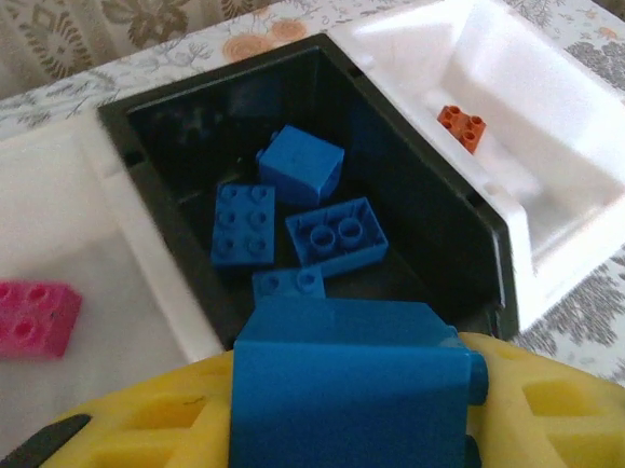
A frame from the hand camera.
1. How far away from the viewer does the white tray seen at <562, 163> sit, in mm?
roughly 272 mm
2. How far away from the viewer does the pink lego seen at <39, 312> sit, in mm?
roughly 189 mm
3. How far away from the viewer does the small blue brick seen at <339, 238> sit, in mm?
roughly 225 mm
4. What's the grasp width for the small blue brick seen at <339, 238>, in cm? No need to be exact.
roughly 5 cm
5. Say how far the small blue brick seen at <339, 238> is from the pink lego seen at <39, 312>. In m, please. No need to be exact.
roughly 0.14 m
